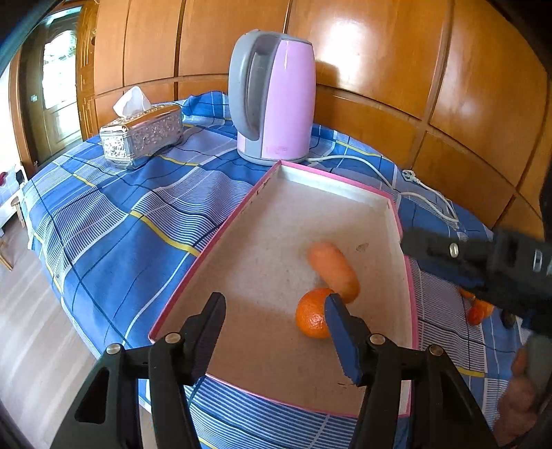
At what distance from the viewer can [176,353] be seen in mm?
66

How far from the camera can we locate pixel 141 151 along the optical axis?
33.0 cm

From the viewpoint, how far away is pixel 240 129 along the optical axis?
28.8 cm

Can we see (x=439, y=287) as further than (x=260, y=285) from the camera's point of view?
Yes

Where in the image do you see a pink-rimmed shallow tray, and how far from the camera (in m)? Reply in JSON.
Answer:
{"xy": [220, 238], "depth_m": 0.189}

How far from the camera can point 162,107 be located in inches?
13.70

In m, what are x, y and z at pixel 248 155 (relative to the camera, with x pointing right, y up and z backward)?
(-0.045, 0.151, -0.357)

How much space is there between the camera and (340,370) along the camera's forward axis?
0.135 m

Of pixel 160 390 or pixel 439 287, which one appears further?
pixel 439 287

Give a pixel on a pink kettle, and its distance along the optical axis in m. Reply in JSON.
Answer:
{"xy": [276, 97], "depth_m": 0.275}

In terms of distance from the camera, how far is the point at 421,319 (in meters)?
0.175

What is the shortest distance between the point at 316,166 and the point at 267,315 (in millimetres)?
300

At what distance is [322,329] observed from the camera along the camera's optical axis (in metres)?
0.136

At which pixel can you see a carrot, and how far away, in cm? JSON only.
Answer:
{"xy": [333, 270], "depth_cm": 17.5}

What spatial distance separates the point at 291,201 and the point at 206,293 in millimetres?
171

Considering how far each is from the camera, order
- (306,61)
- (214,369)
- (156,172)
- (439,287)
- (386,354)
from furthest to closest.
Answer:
(156,172) > (306,61) > (439,287) > (214,369) > (386,354)

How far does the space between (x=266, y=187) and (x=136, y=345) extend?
0.240m

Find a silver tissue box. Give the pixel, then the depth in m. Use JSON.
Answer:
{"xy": [141, 136], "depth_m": 0.311}

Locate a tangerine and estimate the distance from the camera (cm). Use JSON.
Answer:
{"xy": [310, 317], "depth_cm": 14.0}

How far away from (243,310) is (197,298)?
0.126 feet

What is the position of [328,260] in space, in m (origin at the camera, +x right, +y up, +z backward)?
(0.048, -0.018, -0.183)

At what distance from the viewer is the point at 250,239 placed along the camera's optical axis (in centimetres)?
22.2
